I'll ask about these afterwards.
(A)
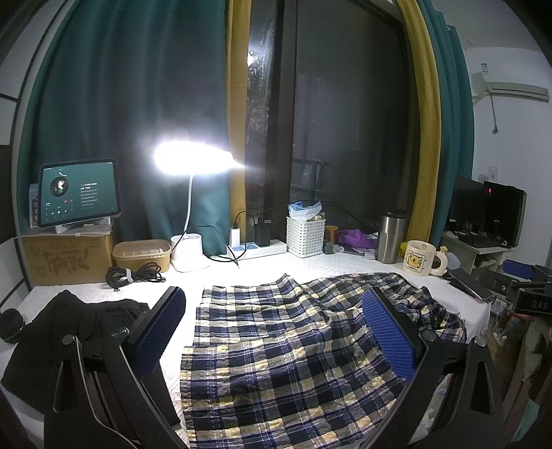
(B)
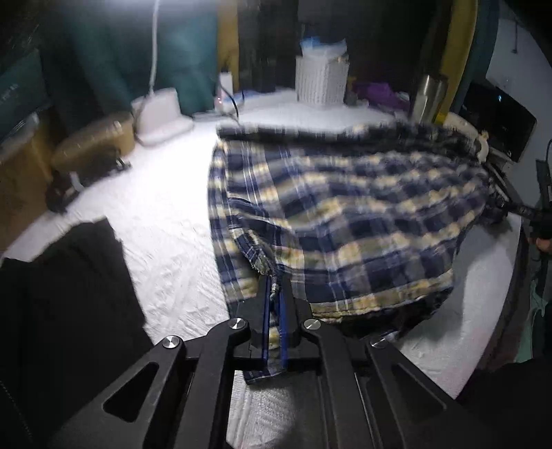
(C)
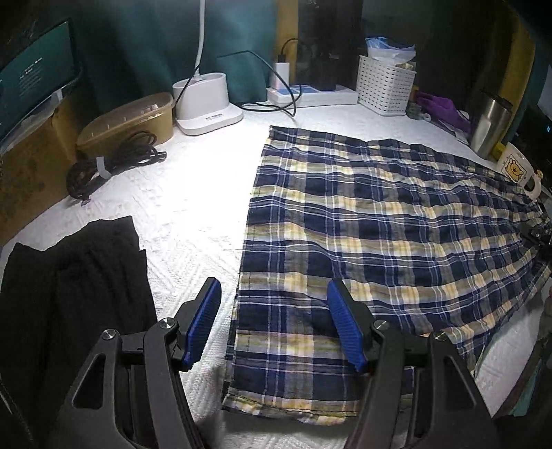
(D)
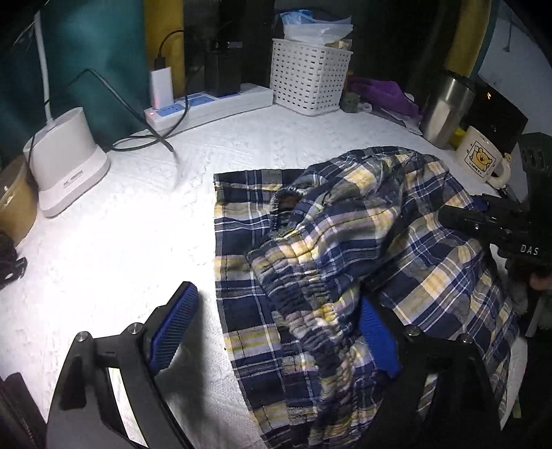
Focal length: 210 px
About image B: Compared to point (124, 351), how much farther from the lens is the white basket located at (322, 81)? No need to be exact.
Roughly 10 inches farther from the camera.
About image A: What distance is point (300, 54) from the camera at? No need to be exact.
It's about 23 inches away.
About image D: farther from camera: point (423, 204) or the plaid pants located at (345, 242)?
I'd go with point (423, 204).
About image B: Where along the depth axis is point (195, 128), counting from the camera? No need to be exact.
Roughly 13 inches.
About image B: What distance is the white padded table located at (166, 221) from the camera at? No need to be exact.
Maybe 8 inches.
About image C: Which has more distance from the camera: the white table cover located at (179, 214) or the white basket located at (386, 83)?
The white basket is more distant.
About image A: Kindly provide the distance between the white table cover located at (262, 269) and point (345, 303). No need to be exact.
I'd say 10 inches.
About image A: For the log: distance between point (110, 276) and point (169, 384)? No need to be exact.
I get 12 inches.
